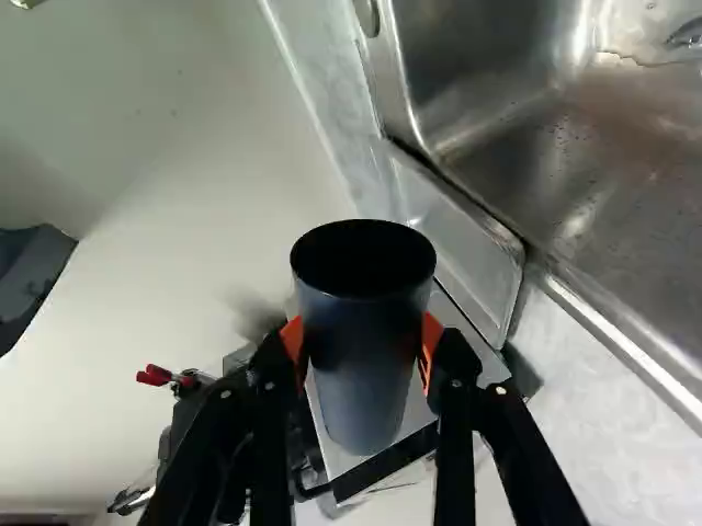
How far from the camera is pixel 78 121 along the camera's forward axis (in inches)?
12.75

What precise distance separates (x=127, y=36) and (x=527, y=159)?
476mm

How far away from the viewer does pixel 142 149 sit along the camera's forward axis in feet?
1.21

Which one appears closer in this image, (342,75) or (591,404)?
(591,404)

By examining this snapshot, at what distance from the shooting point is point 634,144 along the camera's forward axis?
0.765 ft

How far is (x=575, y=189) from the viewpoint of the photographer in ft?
0.79

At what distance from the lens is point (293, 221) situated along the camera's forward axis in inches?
21.16

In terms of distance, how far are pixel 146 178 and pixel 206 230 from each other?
11.8cm

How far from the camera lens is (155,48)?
1.014 ft

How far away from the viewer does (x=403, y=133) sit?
0.36 metres

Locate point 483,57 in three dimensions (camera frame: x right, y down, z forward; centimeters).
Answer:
(13.8, -24.3, 29.2)

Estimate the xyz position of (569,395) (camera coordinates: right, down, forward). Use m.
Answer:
(0.248, 0.145, 0.308)

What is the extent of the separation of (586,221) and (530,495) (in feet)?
0.75

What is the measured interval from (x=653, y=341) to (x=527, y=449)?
0.491 ft

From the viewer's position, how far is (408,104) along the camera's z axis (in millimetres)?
314

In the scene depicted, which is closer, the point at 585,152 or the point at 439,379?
the point at 439,379

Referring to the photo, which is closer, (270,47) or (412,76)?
(412,76)

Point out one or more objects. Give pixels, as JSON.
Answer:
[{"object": "dark blue-grey cup", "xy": [365, 367]}, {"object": "shallow clear tray", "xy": [466, 256]}]
